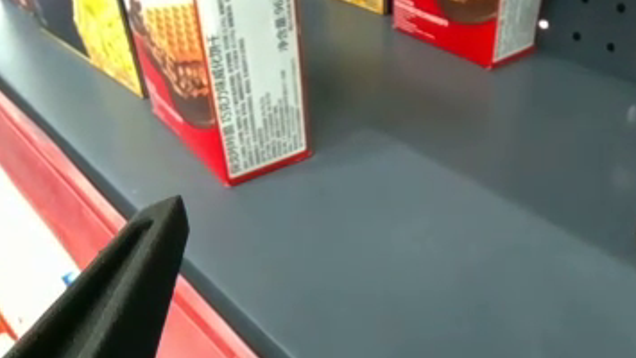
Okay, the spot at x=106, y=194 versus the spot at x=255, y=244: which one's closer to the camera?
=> the spot at x=255, y=244
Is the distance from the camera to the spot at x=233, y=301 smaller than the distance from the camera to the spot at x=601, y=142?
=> yes
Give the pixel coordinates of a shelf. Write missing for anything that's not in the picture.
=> x=482, y=310
